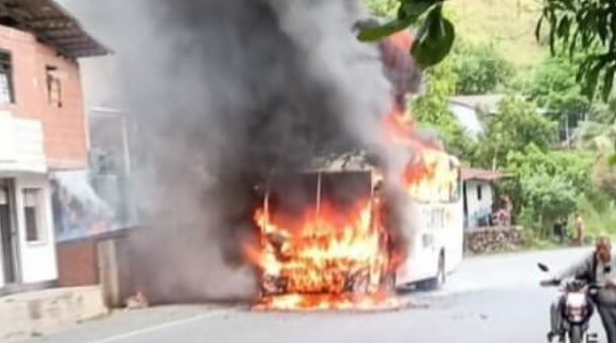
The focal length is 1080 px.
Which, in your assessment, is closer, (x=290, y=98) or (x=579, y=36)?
(x=579, y=36)

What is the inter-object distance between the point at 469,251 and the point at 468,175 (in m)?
2.96

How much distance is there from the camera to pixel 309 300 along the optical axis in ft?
60.0

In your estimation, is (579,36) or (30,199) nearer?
(579,36)

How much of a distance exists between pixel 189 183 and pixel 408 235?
513 centimetres

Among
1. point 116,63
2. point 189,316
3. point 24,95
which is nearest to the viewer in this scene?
point 189,316

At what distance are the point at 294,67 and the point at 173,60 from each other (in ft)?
10.0

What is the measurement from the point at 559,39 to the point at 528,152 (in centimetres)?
3766

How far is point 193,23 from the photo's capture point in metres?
23.0

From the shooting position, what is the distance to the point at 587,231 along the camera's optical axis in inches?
1619

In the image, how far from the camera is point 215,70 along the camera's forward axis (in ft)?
73.4

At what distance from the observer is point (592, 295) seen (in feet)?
31.1

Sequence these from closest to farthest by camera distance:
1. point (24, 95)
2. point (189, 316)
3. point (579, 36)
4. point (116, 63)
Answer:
point (579, 36)
point (189, 316)
point (24, 95)
point (116, 63)

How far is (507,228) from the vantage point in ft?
127

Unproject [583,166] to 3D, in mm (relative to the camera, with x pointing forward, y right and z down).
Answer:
(41264, 10681, -213)

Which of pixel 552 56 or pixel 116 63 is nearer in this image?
pixel 552 56

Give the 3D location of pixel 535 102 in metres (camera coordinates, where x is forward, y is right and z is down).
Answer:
(48.02, 10.21, -3.12)

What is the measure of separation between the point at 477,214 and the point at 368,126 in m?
21.7

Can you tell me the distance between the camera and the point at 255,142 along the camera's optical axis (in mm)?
21302

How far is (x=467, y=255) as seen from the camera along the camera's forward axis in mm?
36396

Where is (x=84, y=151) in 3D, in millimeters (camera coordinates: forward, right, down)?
(23364, -4742, -417)

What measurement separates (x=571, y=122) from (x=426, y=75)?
928 inches

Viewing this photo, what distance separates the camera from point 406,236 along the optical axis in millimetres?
19223
